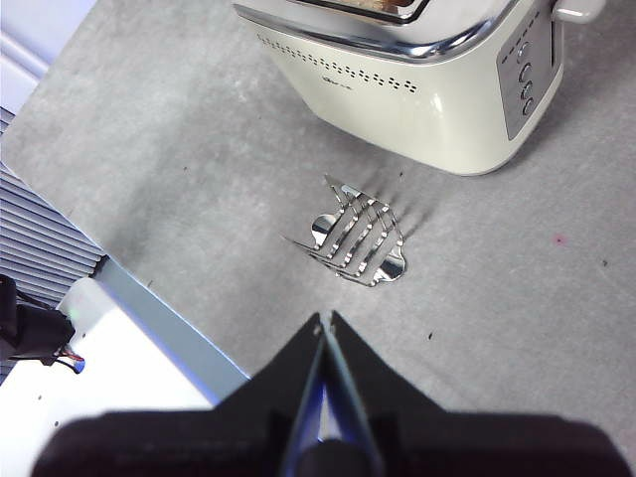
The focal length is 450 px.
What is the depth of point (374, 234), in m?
0.442
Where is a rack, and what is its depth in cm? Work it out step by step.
Pixel: (355, 242)
Endpoints: (334, 271), (380, 201)
Apparent size = sqrt((380 - 334)^2 + (271 - 201)^2) = 84 px
True size ≈ 8.4 cm
Depth = focal length * true size / apparent size = 450 * 8.4 / 84 = 45.0 cm
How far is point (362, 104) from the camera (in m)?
0.379
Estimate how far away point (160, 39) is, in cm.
71.9
